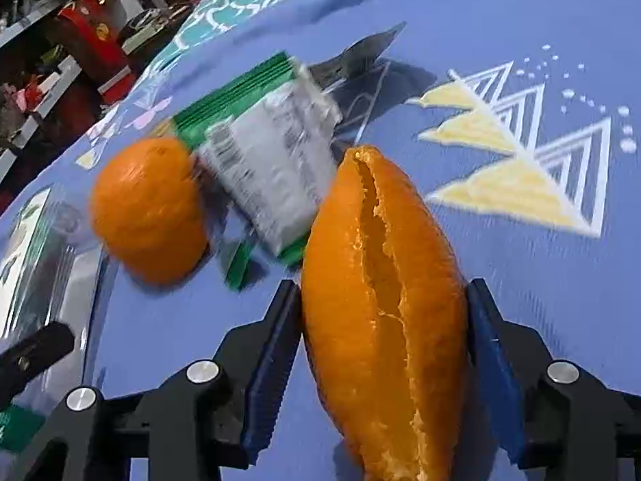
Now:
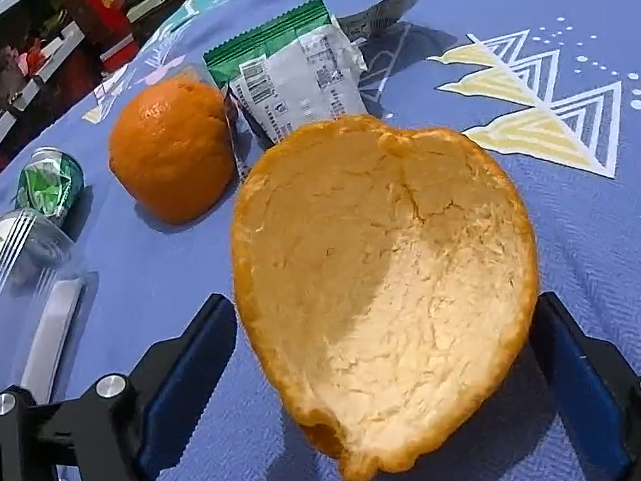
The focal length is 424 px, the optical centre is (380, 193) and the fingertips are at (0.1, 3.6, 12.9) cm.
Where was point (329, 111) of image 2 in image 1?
[298, 175]
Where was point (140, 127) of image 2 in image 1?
[116, 193]
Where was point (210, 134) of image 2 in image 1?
[186, 198]
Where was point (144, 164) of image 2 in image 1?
[122, 231]
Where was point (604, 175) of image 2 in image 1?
[589, 235]
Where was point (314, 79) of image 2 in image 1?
[281, 142]
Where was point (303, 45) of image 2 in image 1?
[269, 105]
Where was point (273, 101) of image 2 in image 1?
[241, 167]
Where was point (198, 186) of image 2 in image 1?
[178, 252]
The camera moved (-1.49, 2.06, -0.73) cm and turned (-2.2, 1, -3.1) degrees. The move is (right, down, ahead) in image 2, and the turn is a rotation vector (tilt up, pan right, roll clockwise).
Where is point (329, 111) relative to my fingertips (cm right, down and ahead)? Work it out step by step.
Match in image 1: (298, 175)
Lens distortion: small
Corrected for the turn = (298, 175) rotated by (2.2, -1, 3.1) degrees = (292, 154)
Parallax in y = 154 - 111 = 43 px
Pixels from centre = 154 - 193 = -39 px
Depth = (focal length × move down - pixels from centre × move ahead) / parallax = (424 × 2.06 - (-39) × (-0.73)) / 43 = (873.44 - 28.47) / 43 = 844.97 / 43 = 19.7 cm
Right of the camera = (x - centre x) × depth / focal length = (329 - 380) × 19.7 / 424 = -2.4 cm
Down from the camera = (y - centre y) × depth / focal length = (111 - 193) × 19.7 / 424 = -3.8 cm
Offset = (right, down, depth) - fingertips = (-2.4, -3.8, 19.7) - (0.1, 3.6, 12.9) = (-2.5, -7.4, 6.8) cm
Would the fingertips close on that exact spot? no
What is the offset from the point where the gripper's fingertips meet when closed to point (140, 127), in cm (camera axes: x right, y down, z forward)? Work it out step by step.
Match in image 1: (116, 193)
Lens distortion: too large to triangulate
Depth ≈ 20.3 cm
Right of the camera ≈ -13.2 cm
Down from the camera ≈ -3.6 cm
Offset = (right, down, depth) - fingertips = (-13.2, -3.6, 20.3) - (0.1, 3.6, 12.9) = (-13.3, -7.2, 7.4) cm
Would the fingertips close on that exact spot? no
